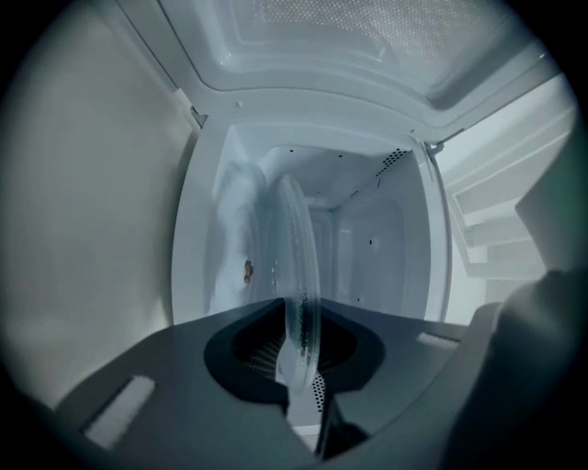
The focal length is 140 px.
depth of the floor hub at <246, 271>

It's roughly 20.3 cm from the lens.

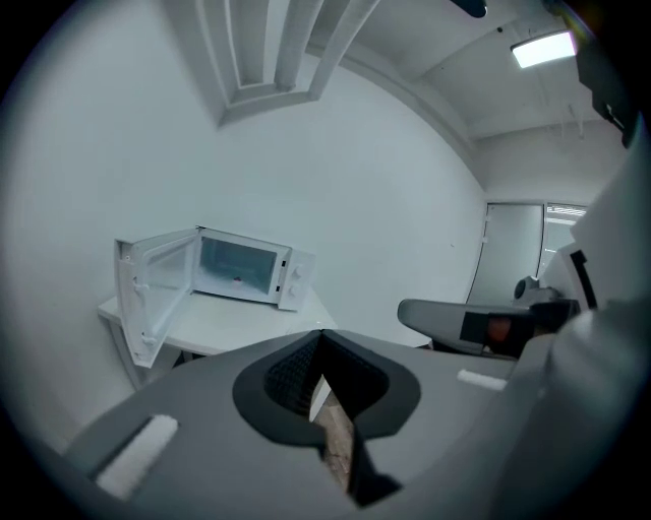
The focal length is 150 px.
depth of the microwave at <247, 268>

It's roughly 74.1 cm from the lens.

